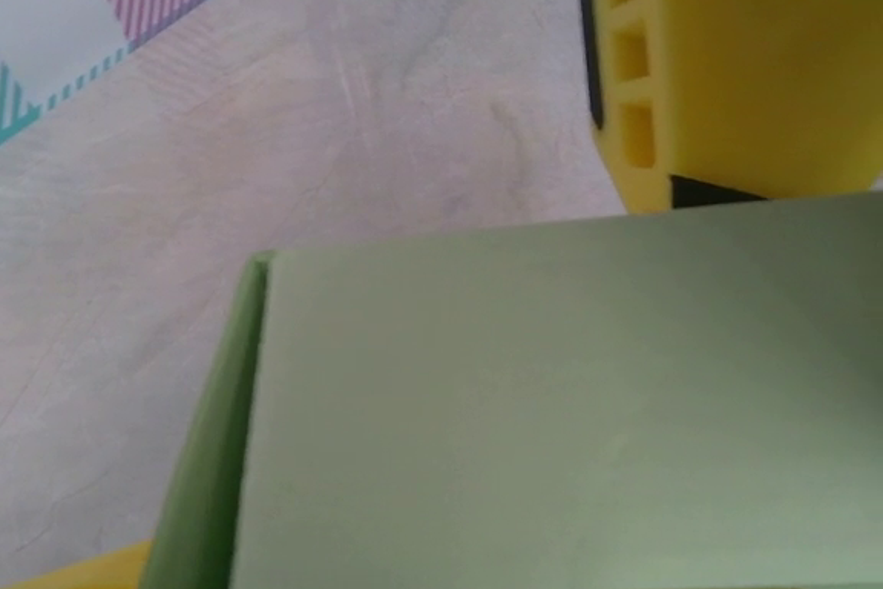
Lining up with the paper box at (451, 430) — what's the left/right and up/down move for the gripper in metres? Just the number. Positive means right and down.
(0.01, -0.04)
